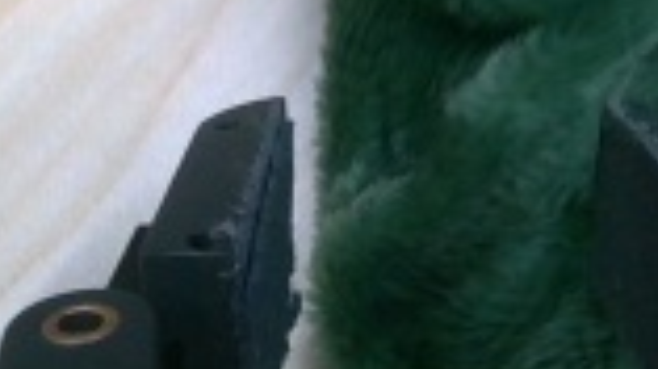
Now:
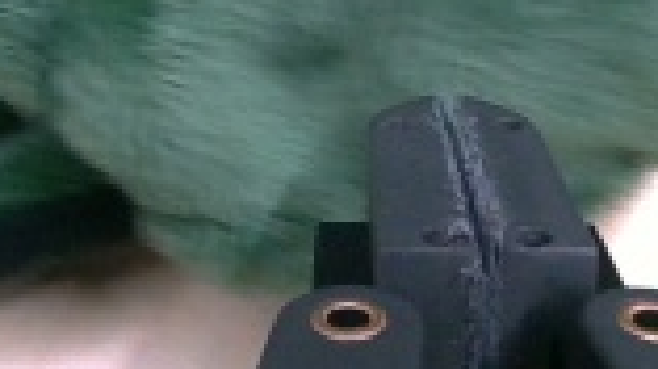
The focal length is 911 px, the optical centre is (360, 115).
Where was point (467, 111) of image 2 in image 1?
moved
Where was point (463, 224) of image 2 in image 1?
moved
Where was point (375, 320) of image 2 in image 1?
on the gripper
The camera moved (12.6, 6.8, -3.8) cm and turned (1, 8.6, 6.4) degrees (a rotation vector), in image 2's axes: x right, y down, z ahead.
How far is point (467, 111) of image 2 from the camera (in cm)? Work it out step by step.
In image 1: it moved, so can't triangulate
Depth by eye ≈ 10.2 cm
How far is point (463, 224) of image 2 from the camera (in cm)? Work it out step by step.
In image 1: it moved, so can't triangulate
Depth by eye ≈ 8.1 cm
